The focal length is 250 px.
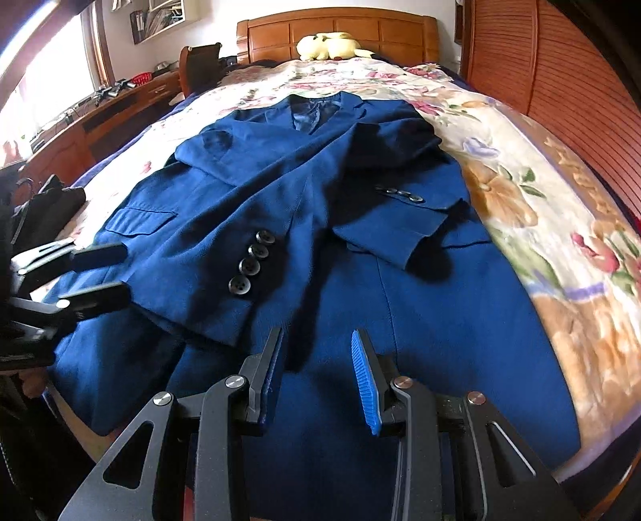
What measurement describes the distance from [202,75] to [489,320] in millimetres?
1473

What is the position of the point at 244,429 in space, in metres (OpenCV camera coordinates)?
(-0.023, 0.047, 0.062)

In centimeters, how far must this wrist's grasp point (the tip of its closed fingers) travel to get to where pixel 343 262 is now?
5.3

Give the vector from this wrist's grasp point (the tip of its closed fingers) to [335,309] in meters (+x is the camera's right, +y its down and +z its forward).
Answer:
(0.006, -0.016, 0.009)

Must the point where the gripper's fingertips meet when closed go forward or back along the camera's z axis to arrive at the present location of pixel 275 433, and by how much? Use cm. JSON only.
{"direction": "back", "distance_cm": 3.4}

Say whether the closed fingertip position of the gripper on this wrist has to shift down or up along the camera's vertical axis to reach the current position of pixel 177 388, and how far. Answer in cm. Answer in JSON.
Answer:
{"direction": "down", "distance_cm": 2.4}

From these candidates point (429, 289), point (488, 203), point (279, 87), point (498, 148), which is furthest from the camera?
point (279, 87)

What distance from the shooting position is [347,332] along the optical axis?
0.424 ft

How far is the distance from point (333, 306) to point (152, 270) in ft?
0.37

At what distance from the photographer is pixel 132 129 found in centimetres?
92.0

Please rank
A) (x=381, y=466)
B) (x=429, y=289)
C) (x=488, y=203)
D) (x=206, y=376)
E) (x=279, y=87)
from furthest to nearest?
(x=279, y=87) → (x=488, y=203) → (x=429, y=289) → (x=206, y=376) → (x=381, y=466)

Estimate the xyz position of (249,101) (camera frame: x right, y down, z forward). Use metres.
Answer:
(-0.212, -0.500, 0.591)

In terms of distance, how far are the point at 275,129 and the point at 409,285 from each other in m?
0.31

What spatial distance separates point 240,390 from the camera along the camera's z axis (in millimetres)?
70

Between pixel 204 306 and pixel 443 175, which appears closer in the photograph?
pixel 204 306

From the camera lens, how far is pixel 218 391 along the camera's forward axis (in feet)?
0.22

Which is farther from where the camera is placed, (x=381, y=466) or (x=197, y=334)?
(x=197, y=334)

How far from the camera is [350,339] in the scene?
0.13 meters

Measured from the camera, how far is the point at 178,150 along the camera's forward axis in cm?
31.2

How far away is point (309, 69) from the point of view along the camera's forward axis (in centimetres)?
93.8

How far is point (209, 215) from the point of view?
166 millimetres

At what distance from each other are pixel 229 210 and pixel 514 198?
0.31 m

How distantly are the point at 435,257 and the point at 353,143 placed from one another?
13.8cm

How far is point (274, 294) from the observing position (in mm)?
138

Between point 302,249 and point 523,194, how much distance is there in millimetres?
296

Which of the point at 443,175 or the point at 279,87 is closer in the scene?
the point at 443,175

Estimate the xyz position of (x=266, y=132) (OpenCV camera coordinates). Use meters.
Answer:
(-0.082, -0.205, 0.325)
